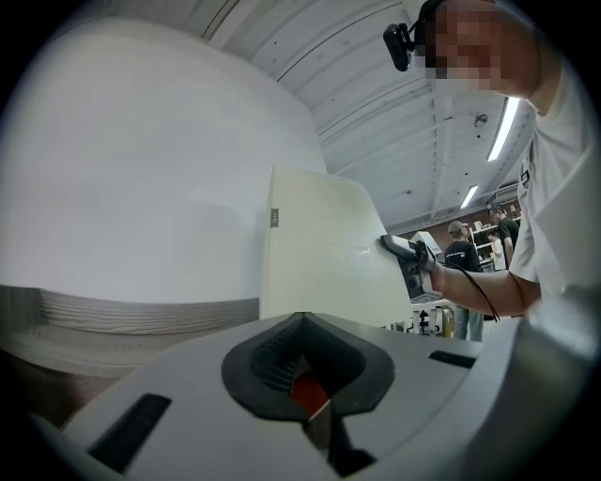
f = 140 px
Operator: Please estimate how far the spot at pixel (335, 251) lies from the spot at pixel (403, 204). (in millimeters)
Robot: roughly 4556 mm
Operator: Which is nearer to us in this shot, the spot at pixel (198, 286) or the spot at pixel (217, 127)?
Robot: the spot at pixel (198, 286)
Operator: Please tell me whether the board at (319, 249) or the spot at pixel (371, 172) is farther from the camera.
Robot: the spot at pixel (371, 172)
Operator: the camera and the spot at pixel (303, 163) less than 300 mm apart?
Robot: no
Operator: depth from camera for the spot at pixel (335, 251)
(in millimeters)
Robot: roughly 204 mm
